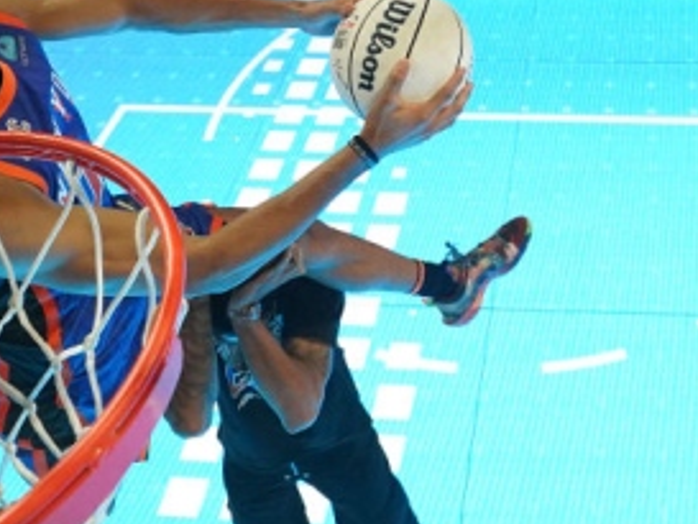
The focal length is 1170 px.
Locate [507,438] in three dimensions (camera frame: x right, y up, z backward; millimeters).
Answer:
(668, -748, -5002)

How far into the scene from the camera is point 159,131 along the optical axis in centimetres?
717

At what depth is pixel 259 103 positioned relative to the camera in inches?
290

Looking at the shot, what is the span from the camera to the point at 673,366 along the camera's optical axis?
529cm

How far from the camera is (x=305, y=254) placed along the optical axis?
3.30 m

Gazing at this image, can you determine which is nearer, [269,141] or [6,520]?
[6,520]

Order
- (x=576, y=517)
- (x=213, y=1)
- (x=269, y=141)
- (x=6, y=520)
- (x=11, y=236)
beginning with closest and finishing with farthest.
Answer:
(x=6, y=520) → (x=11, y=236) → (x=213, y=1) → (x=576, y=517) → (x=269, y=141)

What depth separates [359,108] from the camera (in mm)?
3536

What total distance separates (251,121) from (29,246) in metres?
4.64

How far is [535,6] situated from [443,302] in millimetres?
4583

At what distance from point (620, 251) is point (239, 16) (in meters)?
2.88

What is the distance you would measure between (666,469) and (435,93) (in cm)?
239

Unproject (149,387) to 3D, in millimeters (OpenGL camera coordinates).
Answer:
(-365, -229, -2123)

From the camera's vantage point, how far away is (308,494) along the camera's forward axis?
4844 millimetres

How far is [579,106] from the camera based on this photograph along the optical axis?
7.12 metres

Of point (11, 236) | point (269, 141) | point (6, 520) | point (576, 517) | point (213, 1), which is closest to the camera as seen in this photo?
point (6, 520)

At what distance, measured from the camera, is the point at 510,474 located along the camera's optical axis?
15.9 feet

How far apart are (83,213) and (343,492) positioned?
1424 millimetres

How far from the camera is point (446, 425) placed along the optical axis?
5.09 metres

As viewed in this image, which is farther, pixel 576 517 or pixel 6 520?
pixel 576 517

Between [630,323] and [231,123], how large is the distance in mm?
2842

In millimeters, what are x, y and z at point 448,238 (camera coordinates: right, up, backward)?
(511, 117, -6097)

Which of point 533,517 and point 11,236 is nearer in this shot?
point 11,236
